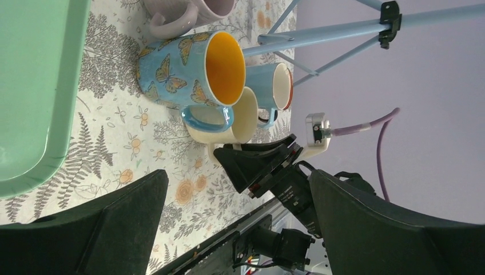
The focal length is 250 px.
Question: If someone said the light blue mug at pixel (191,74) is farther from the camera than the cream mug at pixel (246,116), would they be wrong or right?
Answer: wrong

Question: In OpenGL-style texture coordinates with v = 0 at the bottom of the image, which has the greater v, the light blue mug at pixel (191,74) or the cream mug at pixel (246,116)?
Answer: the light blue mug

Question: If depth is the z coordinate along the optical axis, pointing away from the lens, is the depth of the cream mug at pixel (246,116) higher than that of the light blue mug at pixel (191,74)?
Answer: yes

